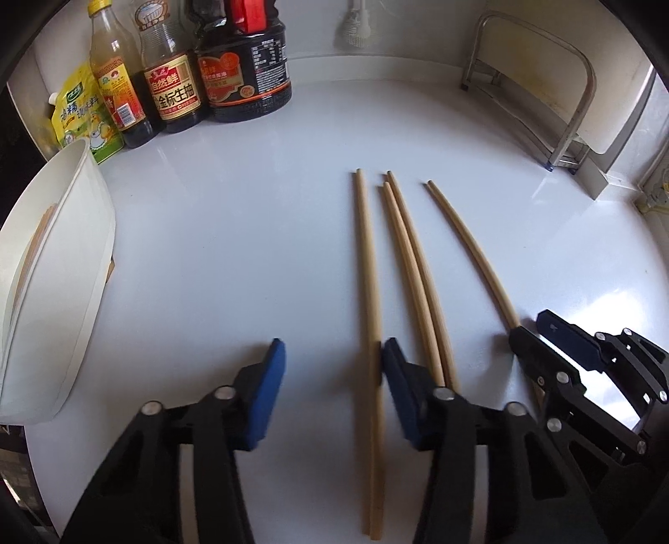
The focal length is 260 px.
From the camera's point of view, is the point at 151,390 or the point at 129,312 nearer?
the point at 151,390

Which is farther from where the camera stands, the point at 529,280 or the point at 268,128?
the point at 268,128

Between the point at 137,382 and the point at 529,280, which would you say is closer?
the point at 137,382

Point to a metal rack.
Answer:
[591, 89]

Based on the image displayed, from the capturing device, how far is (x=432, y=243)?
15.6 centimetres

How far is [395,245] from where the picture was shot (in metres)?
0.155

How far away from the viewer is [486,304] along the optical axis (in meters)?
0.137

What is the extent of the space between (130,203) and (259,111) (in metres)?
0.165

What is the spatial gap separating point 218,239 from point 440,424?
16.1cm

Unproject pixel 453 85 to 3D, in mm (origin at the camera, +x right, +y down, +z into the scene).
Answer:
(197, -322, 298)

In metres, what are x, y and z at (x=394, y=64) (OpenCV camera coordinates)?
(0.088, -0.315, 0.267)

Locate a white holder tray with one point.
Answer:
[54,268]

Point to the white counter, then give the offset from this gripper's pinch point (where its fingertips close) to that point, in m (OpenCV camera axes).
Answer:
[234,260], offset (-0.062, -0.048, 0.020)

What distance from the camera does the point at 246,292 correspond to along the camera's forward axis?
14.1cm

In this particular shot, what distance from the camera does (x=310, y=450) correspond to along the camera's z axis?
104mm

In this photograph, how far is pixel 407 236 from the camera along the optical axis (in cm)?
15.2

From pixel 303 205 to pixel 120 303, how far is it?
15.3cm

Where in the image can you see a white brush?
[353, 25]

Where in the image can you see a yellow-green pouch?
[84, 112]

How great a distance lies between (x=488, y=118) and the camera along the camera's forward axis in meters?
0.251

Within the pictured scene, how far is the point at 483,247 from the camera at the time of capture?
0.511 ft

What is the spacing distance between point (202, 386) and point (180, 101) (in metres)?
0.292
